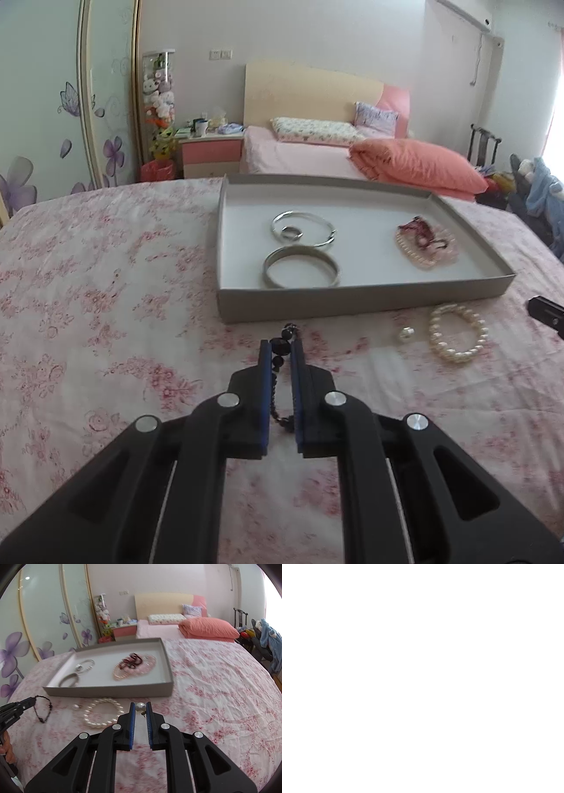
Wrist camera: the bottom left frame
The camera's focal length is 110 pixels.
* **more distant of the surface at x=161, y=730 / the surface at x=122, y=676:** the surface at x=122, y=676
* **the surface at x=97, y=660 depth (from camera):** 0.320 meters
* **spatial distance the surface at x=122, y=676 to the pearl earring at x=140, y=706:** 0.128 meters
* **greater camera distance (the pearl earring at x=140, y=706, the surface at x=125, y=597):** the surface at x=125, y=597
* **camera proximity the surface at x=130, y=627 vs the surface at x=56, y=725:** the surface at x=56, y=725
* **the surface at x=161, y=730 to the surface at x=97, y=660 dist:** 0.306 meters
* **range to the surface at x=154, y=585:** 1.523 meters
